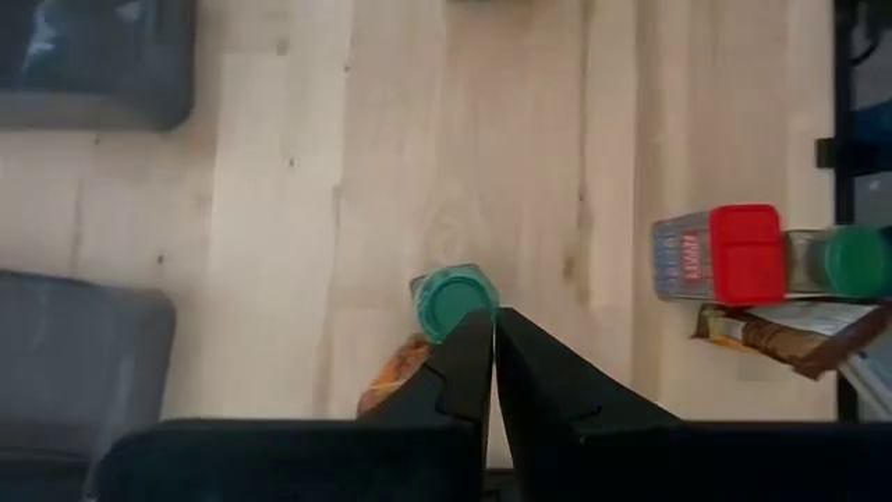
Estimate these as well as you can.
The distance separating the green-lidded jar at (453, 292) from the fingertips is 5.2in.
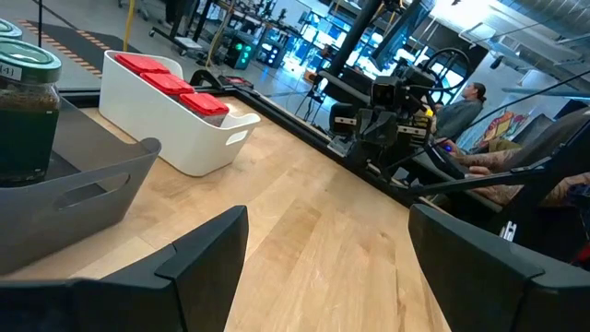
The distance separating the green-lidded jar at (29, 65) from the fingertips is 9.3in.
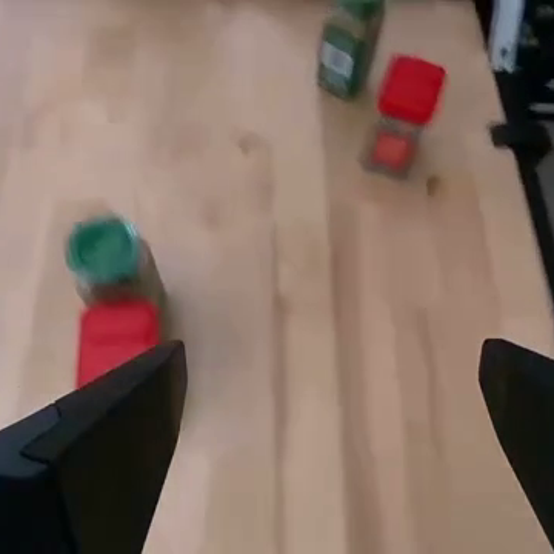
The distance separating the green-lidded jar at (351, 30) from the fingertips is 15.7in.
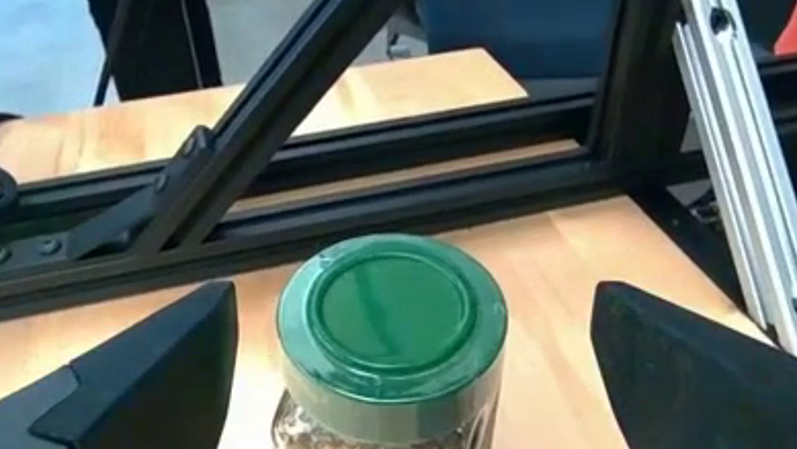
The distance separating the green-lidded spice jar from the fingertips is 0.8in.
